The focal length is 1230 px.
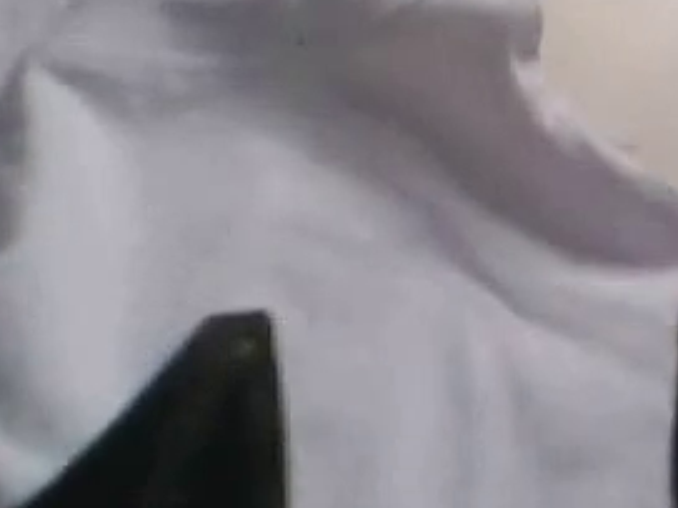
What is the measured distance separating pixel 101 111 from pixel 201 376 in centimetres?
22.4

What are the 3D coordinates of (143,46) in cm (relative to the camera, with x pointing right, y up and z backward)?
(-5.1, 5.5, -32.6)

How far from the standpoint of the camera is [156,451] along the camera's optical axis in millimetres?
94

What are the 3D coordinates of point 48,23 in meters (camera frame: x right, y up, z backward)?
(-0.076, 0.061, -0.329)

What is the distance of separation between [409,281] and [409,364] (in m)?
0.021

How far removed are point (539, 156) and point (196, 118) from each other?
0.088 meters

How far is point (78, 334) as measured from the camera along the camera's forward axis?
0.969 ft

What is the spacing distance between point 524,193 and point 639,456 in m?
0.069

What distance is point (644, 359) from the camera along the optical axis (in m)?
0.302

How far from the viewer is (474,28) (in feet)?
1.003

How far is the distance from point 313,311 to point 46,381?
60 mm

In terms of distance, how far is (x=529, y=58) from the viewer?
0.320 metres

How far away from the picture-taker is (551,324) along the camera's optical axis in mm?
303

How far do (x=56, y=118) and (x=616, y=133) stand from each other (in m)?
0.148

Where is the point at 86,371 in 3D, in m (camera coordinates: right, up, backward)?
(-0.056, -0.025, -0.291)

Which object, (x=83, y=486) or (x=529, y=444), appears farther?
(x=529, y=444)

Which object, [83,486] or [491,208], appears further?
[491,208]

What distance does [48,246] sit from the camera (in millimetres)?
304

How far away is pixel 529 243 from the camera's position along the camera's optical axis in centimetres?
31.2

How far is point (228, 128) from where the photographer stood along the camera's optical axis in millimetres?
316
